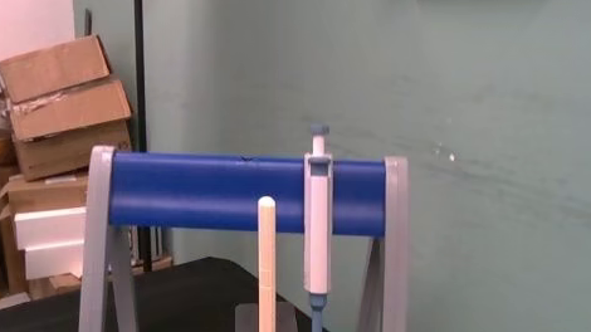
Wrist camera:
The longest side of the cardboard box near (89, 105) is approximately 38 cm.
